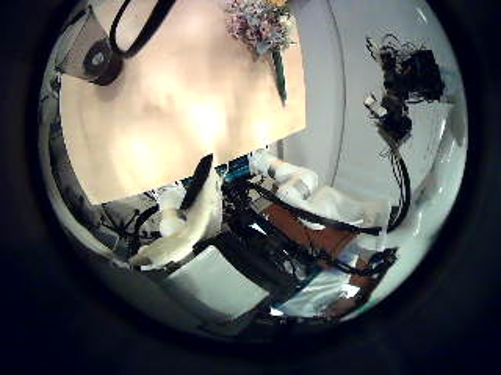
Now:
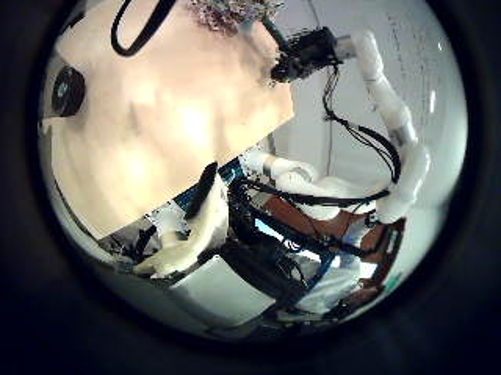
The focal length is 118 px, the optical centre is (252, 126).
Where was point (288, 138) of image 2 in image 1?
[297, 146]
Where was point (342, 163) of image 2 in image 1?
[343, 181]
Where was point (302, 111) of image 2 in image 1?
[315, 126]
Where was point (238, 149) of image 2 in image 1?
[247, 148]
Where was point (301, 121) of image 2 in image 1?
[312, 132]
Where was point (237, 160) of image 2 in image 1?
[246, 158]
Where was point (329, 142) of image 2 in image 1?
[336, 160]
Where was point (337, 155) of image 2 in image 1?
[342, 174]
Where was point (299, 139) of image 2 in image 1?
[308, 153]
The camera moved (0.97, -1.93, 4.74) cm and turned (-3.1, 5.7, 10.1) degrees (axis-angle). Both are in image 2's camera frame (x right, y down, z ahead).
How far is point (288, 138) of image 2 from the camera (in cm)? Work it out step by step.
Match in image 1: (297, 146)
Lens distortion: small
With the camera's turn undone = (297, 146) rotated by (3.1, -5.7, -10.1) degrees = (286, 132)
Shift in y = 132 - 138 = -6 px, too small to triangulate
Depth ~ 142.5 cm
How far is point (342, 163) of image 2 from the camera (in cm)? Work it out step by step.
Match in image 1: (343, 181)
Lens distortion: too large to triangulate
Depth ~ 101.5 cm
